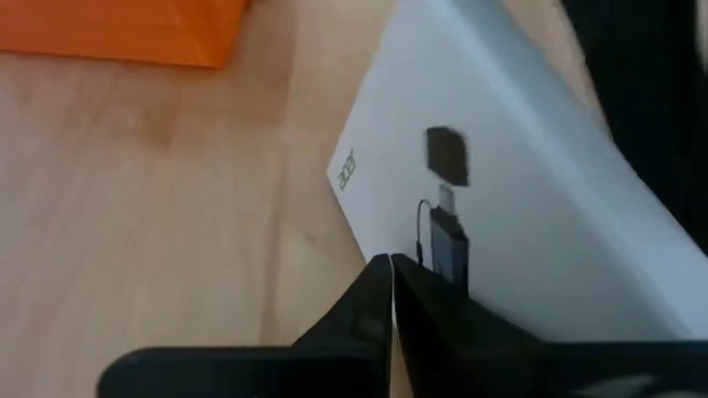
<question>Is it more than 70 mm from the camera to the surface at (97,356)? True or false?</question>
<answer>true</answer>
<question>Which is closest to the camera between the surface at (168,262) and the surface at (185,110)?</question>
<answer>the surface at (168,262)</answer>
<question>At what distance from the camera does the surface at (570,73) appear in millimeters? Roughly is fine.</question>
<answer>151 mm</answer>
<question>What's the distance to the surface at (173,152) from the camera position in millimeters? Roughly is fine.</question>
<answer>134 mm</answer>
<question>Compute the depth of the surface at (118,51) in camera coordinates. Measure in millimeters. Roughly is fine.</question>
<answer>148 mm</answer>
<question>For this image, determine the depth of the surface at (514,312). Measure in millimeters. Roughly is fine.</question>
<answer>72 mm</answer>
